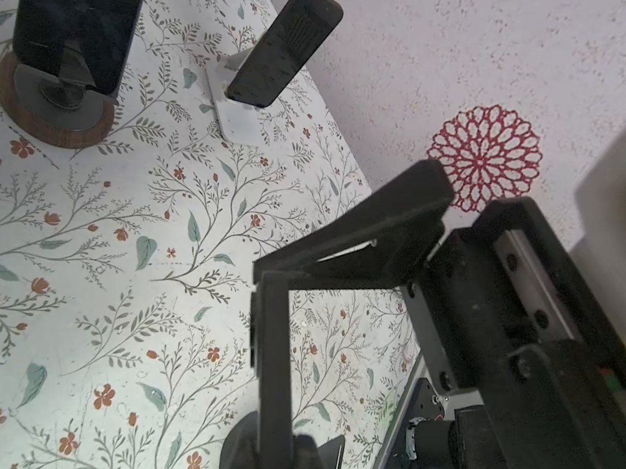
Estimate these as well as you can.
**If the gripper needs to reach the black phone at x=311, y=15, does it go left or right from the camera's viewpoint?**
Right

**Holding the gripper still, which way must the black phone be shifted, right or left as the camera sees it, to end up at the gripper?**
Left

